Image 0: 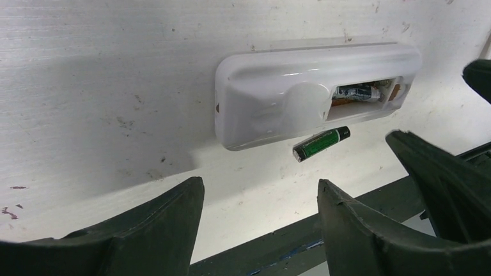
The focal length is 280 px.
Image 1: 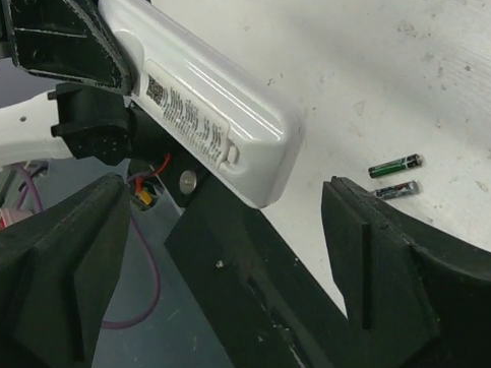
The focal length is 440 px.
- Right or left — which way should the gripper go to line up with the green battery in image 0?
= right
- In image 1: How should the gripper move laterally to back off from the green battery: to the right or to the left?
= left
